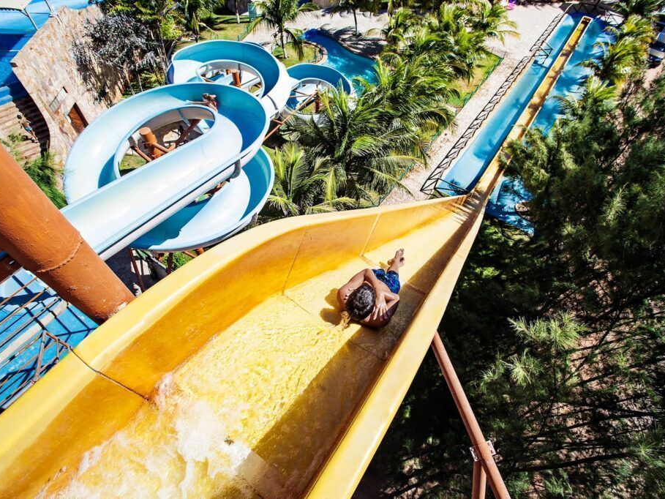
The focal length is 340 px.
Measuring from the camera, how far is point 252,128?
24.2 ft

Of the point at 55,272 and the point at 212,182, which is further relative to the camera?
the point at 212,182

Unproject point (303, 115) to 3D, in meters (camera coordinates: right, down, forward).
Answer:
(-1.05, -4.77, 12.25)

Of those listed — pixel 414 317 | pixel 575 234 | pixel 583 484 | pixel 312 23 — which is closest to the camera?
pixel 414 317

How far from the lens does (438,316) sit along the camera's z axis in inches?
138

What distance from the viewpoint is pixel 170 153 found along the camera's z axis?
5568 millimetres

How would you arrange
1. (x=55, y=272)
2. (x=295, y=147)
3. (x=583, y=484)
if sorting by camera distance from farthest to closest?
1. (x=295, y=147)
2. (x=583, y=484)
3. (x=55, y=272)

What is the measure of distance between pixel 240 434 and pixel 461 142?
13274 millimetres

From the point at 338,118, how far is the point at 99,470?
8.10 meters

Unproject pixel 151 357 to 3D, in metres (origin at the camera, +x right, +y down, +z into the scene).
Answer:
(-1.43, 0.85, 2.70)

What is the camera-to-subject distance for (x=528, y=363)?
561 centimetres

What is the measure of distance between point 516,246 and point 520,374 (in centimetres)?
443

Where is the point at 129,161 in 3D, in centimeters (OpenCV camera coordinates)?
(-732, -317, 1228)

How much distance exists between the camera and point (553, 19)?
21906mm

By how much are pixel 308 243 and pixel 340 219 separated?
20.5 inches

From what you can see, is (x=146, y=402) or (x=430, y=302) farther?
(x=430, y=302)

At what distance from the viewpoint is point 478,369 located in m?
6.86

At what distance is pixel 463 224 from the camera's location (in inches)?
287

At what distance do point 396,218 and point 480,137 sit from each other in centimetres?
1004

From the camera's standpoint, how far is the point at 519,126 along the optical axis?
12112mm

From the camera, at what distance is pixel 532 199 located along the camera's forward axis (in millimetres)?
8007

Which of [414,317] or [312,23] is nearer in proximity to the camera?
[414,317]

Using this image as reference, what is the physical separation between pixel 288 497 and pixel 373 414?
998 millimetres
